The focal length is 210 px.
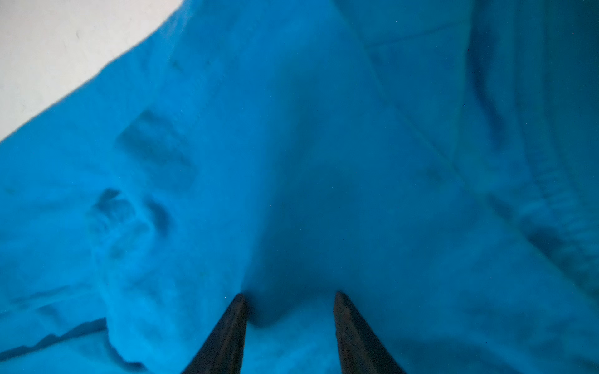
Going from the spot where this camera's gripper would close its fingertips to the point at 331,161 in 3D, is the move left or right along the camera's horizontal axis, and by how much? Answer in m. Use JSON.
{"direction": "right", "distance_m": 0.020}

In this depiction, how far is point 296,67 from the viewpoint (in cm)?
8.3

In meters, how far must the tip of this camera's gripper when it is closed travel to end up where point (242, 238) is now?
0.035

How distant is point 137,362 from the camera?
4.83 inches

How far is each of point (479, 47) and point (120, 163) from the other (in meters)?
0.154

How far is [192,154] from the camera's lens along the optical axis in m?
0.097

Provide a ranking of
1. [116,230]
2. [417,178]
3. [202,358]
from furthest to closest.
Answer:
[116,230] → [417,178] → [202,358]

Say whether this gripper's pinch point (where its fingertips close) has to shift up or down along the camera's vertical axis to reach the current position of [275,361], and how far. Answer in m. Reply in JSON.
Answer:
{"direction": "down", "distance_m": 0.030}

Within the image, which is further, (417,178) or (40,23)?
(40,23)

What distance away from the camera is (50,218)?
4.97 inches

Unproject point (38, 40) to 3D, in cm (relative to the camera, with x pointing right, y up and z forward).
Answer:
(-15.0, 8.4, 12.6)

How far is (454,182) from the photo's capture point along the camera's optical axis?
0.265ft

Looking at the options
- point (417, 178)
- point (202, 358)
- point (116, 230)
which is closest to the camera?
point (202, 358)

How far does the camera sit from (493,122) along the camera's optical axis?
77 mm

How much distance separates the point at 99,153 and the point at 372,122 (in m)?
0.136

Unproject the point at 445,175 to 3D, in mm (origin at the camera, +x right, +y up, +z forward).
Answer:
(61, 4, 81)

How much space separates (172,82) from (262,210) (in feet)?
0.225

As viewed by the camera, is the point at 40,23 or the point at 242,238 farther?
the point at 40,23

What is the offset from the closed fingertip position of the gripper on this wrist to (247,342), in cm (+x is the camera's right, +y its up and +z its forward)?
(-1.8, -2.0, 0.7)

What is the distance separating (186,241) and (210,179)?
3.3cm

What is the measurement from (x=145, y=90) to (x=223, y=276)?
94mm

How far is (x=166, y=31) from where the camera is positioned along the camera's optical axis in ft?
0.319

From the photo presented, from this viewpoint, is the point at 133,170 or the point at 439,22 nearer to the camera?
the point at 439,22

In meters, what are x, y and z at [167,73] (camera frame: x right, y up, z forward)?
(-0.055, 0.049, 0.096)

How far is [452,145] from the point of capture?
80mm

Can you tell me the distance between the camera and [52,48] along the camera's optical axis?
0.125m

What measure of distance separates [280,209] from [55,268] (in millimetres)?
153
